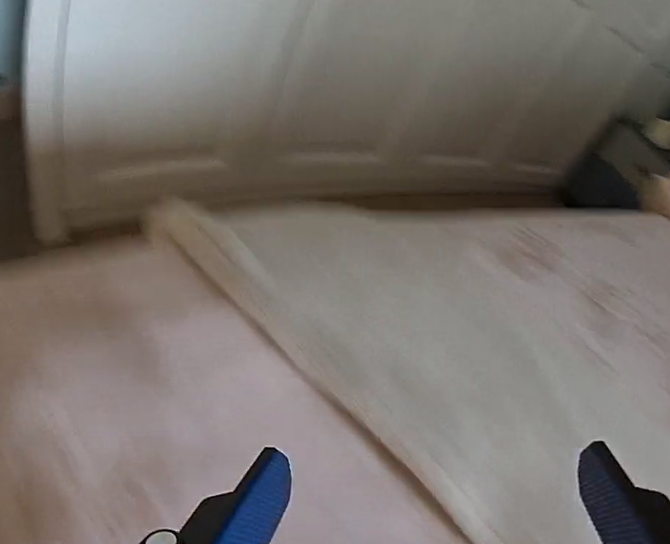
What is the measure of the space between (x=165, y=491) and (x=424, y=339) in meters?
0.147

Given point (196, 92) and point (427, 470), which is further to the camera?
point (196, 92)

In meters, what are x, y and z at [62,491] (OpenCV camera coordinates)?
(-0.100, 0.069, 0.121)

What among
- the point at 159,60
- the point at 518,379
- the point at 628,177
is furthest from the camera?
the point at 628,177

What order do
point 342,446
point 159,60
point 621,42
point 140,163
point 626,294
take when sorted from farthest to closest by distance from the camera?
point 621,42
point 140,163
point 159,60
point 626,294
point 342,446

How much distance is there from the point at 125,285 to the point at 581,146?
145.9 centimetres

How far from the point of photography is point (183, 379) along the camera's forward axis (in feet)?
0.550

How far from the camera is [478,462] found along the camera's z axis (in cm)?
18.3

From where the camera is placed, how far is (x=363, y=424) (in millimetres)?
181

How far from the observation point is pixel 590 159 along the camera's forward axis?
1312 millimetres

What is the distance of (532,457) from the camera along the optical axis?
0.192 metres

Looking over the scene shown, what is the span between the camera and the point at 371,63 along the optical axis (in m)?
0.765

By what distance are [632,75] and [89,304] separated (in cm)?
146.3

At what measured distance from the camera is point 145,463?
5.52 inches

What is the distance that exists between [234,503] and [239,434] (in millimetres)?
82

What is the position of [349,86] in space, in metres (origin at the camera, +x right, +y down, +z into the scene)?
(0.013, -0.348, 0.791)

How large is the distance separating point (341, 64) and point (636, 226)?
1.820ft

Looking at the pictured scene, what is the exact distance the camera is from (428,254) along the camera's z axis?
0.901ft

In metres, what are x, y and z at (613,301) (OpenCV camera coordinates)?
(0.227, 0.020, 0.317)

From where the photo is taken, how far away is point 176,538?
0.223ft

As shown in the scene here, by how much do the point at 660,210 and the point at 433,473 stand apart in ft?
2.214

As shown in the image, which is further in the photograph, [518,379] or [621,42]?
[621,42]

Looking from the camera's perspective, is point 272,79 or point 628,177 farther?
point 628,177
